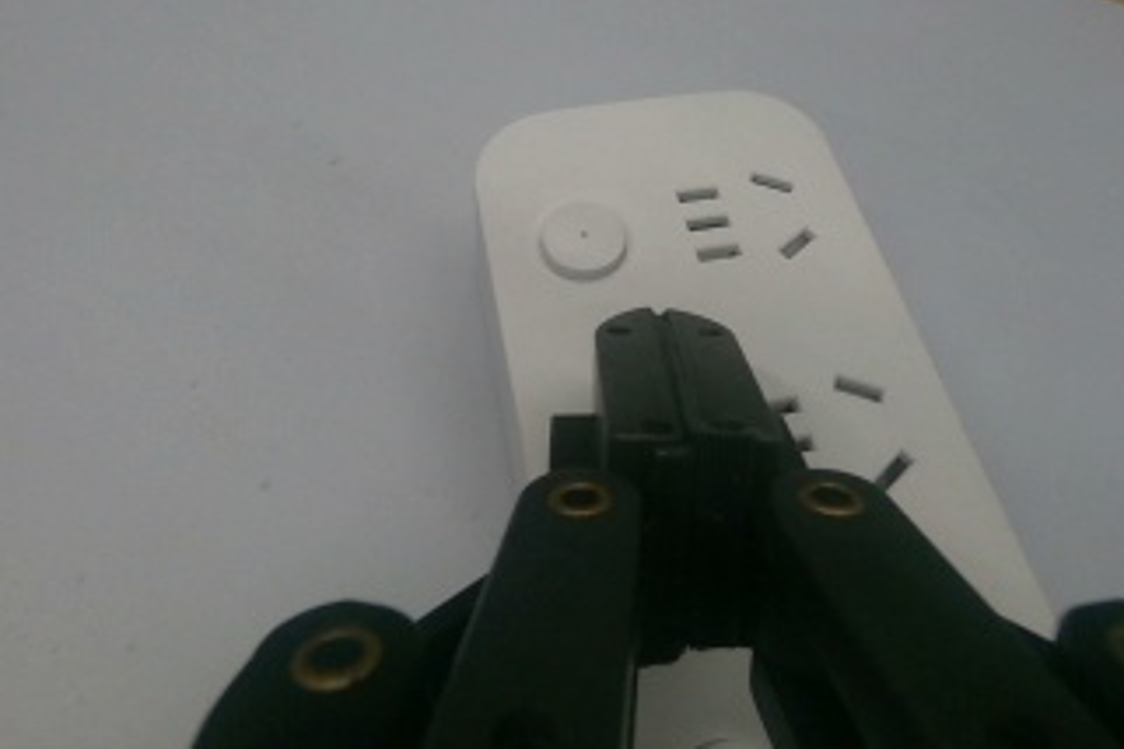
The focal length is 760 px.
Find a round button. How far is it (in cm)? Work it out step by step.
Pixel: (583, 236)
Edge pixels: (540, 241), (625, 241)
Span in the image = 625 - 540 = 85 px
Actual span ~ 1.4 cm
Depth = focal length * actual span / span in the image = 760 * 1.4 / 85 = 12.5 cm
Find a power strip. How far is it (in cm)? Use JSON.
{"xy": [663, 201], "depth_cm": 13.3}
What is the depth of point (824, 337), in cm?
12.1
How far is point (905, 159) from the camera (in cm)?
18.5
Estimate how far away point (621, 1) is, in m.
0.21
